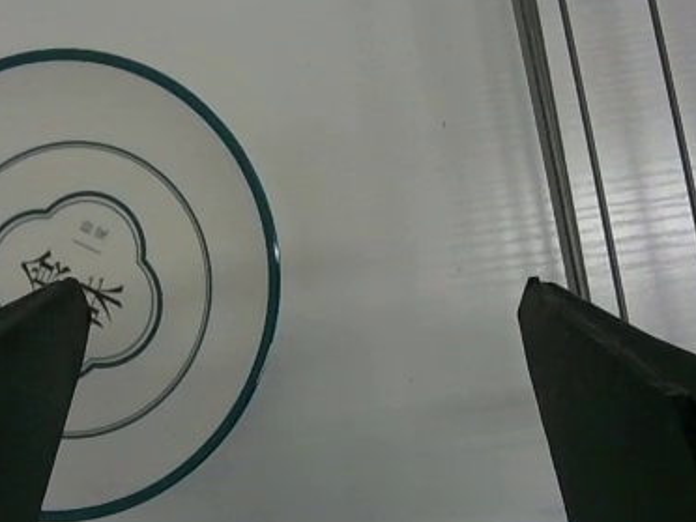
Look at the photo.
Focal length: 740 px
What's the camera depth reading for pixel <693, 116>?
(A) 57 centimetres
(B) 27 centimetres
B
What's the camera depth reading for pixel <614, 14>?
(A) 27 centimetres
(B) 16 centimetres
A
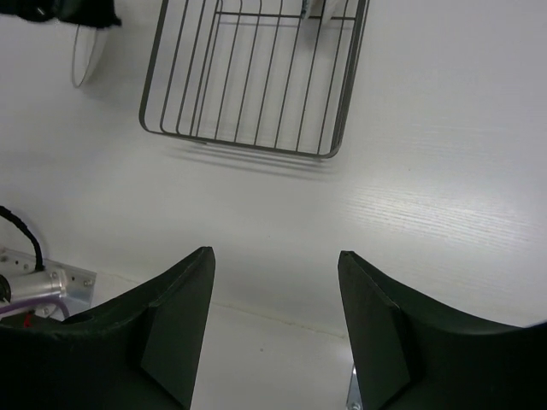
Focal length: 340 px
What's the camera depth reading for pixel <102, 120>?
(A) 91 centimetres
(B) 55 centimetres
B
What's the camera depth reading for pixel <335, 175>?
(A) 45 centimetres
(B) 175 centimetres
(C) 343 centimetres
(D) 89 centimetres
A
